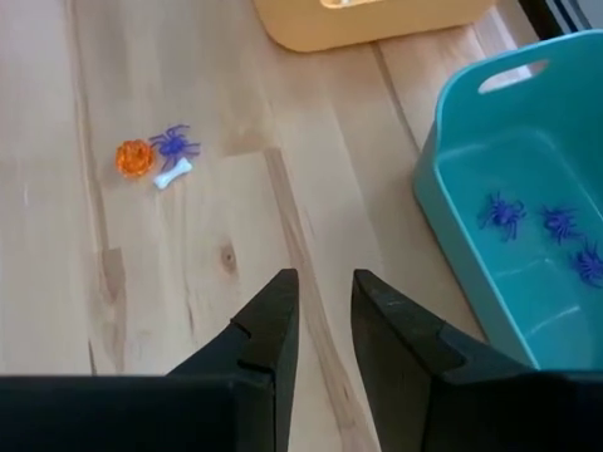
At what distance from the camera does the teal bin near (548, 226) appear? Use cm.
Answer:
26.7
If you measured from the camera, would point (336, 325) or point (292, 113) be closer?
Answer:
point (336, 325)
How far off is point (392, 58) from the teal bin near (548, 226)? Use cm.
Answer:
16.1
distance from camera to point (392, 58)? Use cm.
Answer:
30.5
